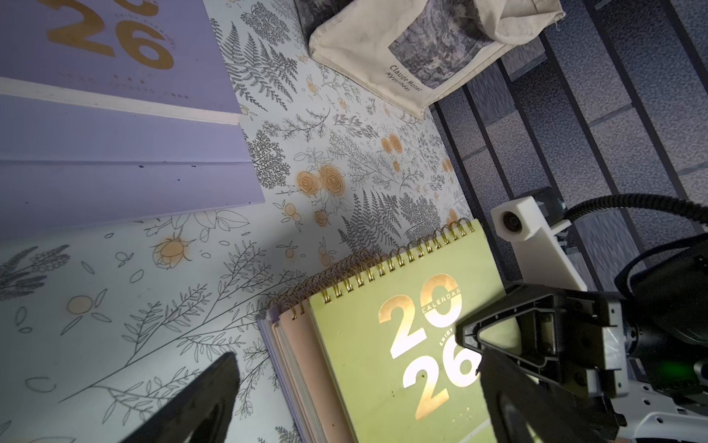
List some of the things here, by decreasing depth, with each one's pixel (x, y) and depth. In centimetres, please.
1. canvas tote bag: [412, 54]; 40.3 cm
2. purple calendar: [111, 111]; 16.4 cm

